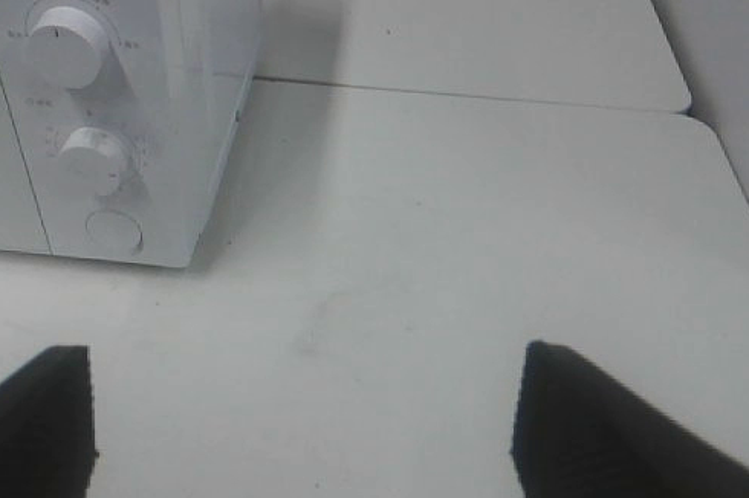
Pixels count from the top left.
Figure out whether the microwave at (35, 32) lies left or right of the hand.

Left

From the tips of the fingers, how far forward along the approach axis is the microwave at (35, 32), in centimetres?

26.9 centimetres

